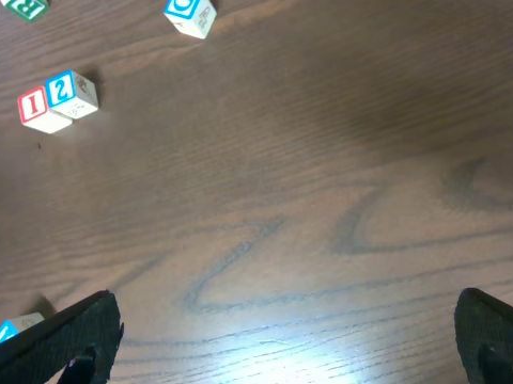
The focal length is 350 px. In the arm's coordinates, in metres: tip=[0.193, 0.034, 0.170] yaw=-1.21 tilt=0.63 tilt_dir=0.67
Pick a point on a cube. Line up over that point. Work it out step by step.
Cube: at (73, 97)
Where the gripper would land: (333, 273)
Offset right in the picture ≈ -0.225 m
Offset up in the picture ≈ 0.150 m
Picture right, in the arm's axes = (cos(yaw), sin(yaw)) = (cos(-1.21), sin(-1.21)) = (0.353, -0.936)
Picture up, in the arm's axes = (-sin(yaw), cos(yaw)) = (0.936, 0.353)
Move = offset right × picture right + offset up × picture up = -0.225 × (0.353, -0.936) + 0.150 × (0.936, 0.353) = (0.061, 0.264) m
New position = tip + move = (0.193, 0.034) + (0.061, 0.264) = (0.254, 0.298) m
Length of the move = √(0.061² + 0.264²) = 0.271 m
Already lined up (within 0.02 m)? 0.271 ≥ 0.02, so no
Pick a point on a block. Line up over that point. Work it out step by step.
Block: at (42, 118)
Where the gripper would land: (333, 273)
Offset right in the picture ≈ -0.262 m
Offset up in the picture ≈ 0.134 m
Picture right, in the arm's axes = (cos(yaw), sin(yaw)) = (cos(-1.21), sin(-1.21)) = (0.353, -0.936)
Picture up, in the arm's axes = (-sin(yaw), cos(yaw)) = (0.936, 0.353)
Move = offset right × picture right + offset up × picture up = -0.262 × (0.353, -0.936) + 0.134 × (0.936, 0.353) = (0.033, 0.293) m
New position = tip + move = (0.193, 0.034) + (0.033, 0.293) = (0.226, 0.327) m
Length of the move = √(0.033² + 0.293²) = 0.295 m
Already lined up (within 0.02 m)? 0.295 ≥ 0.02, so no
